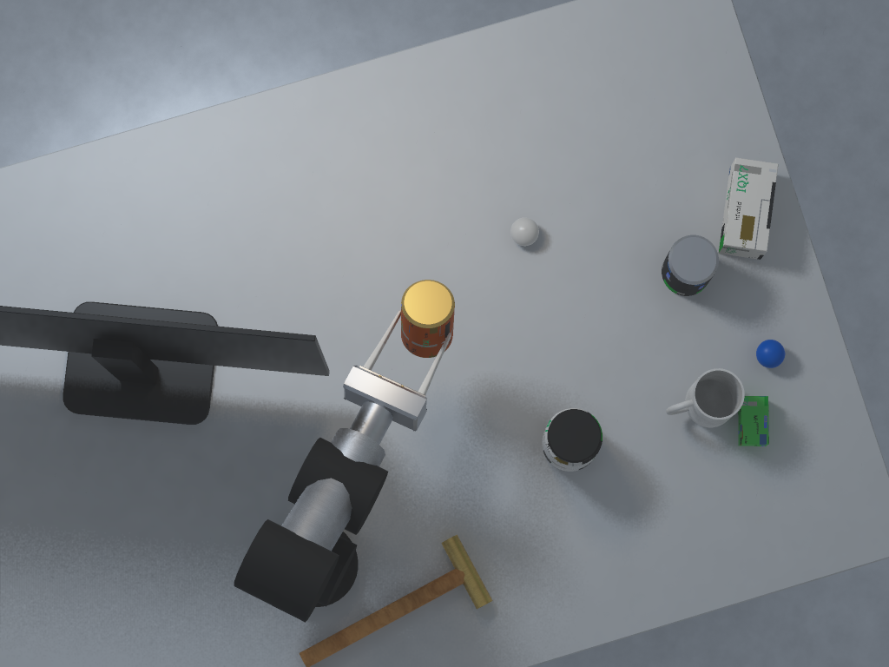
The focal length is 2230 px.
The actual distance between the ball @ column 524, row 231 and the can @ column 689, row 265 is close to 0.26 m.
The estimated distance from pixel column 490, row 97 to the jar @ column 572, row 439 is 0.56 m.
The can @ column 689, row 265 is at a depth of 3.25 m.
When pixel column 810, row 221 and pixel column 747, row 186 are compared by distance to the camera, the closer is pixel column 747, row 186.
